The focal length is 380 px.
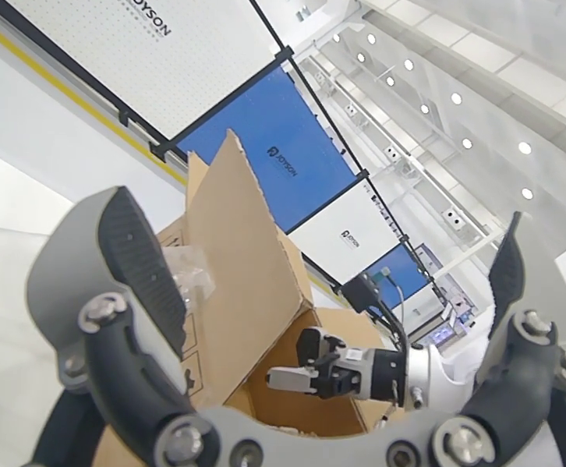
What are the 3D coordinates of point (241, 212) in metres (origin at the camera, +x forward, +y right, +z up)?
(0.332, -0.036, 0.019)

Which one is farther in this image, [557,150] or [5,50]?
[557,150]

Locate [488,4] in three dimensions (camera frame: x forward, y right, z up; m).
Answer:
(5.763, 3.577, 4.019)

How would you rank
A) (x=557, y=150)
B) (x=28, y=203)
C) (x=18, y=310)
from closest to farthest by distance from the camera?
(x=18, y=310) < (x=28, y=203) < (x=557, y=150)

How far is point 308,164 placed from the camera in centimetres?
320.4

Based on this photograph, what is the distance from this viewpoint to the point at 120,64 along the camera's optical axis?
2.181m

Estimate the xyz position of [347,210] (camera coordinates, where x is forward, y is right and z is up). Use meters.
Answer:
(3.792, 0.665, 0.241)

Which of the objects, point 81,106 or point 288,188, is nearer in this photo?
point 81,106

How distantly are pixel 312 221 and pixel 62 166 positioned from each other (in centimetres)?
242.5

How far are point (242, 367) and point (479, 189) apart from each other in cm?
839.4

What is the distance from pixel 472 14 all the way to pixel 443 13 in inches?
25.60

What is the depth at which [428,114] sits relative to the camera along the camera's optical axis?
7.969 m

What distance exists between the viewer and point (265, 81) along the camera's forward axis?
100.22 inches

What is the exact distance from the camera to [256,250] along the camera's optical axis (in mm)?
303

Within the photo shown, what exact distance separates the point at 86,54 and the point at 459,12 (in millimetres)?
6959

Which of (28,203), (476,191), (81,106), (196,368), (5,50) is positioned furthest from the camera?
(476,191)

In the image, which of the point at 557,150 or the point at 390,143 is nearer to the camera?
the point at 557,150

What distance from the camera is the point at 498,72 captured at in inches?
231.65

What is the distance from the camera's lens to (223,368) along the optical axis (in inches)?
11.66

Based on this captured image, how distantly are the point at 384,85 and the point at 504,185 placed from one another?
11.464ft

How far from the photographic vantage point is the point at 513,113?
6.166 meters

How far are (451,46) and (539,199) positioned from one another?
11.647ft

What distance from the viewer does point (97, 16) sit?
1.970m
